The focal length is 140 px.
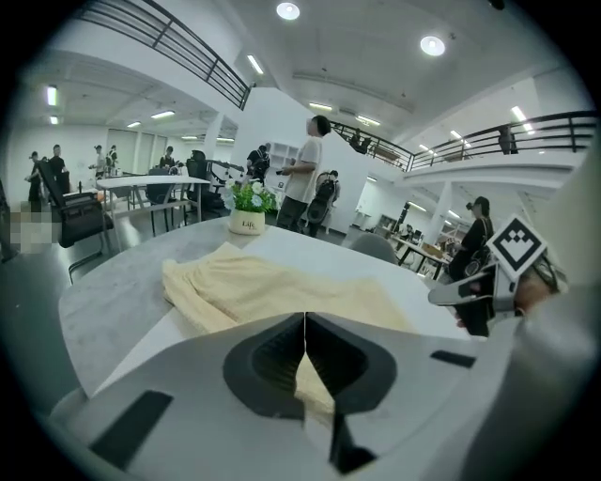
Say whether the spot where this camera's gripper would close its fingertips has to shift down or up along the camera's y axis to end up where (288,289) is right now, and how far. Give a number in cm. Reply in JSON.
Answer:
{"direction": "down", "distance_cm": 3.3}

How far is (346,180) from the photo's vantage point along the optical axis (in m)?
3.56

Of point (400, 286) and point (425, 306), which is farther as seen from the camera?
point (400, 286)

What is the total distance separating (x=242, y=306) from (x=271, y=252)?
0.23 m

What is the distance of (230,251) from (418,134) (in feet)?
24.93

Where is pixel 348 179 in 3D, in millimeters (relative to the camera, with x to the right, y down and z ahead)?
(1241, -1651, 3552)

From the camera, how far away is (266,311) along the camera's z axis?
196 millimetres

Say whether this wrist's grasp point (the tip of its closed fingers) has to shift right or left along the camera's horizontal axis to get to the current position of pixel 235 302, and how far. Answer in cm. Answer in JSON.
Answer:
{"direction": "left", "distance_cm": 10.8}

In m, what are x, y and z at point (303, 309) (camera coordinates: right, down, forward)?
(0.002, 0.113, 0.221)

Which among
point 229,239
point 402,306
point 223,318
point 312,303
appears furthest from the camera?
point 229,239

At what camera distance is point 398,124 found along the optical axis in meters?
5.07

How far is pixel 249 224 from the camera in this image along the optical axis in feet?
1.46

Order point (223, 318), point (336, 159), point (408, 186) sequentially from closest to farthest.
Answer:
point (223, 318) → point (336, 159) → point (408, 186)

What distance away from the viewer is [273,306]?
208mm

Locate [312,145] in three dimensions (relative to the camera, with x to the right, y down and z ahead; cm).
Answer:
(9.5, -96.7, 126.8)

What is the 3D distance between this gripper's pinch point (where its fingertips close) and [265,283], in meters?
0.14

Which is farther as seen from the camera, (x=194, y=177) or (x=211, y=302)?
(x=194, y=177)

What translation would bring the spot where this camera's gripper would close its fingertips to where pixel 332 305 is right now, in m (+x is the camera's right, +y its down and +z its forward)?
(0.048, 0.066, 0.136)

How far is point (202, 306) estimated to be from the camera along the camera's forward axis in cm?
16.3

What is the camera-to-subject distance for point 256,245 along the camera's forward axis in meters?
0.42

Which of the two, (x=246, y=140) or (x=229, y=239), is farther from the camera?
(x=246, y=140)

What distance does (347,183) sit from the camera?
358.8 centimetres

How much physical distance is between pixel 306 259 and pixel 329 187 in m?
2.41

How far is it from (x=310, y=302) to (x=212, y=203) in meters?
2.92

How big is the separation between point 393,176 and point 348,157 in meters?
2.56

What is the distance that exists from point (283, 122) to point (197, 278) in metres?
4.46

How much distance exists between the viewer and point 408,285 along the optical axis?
454 mm
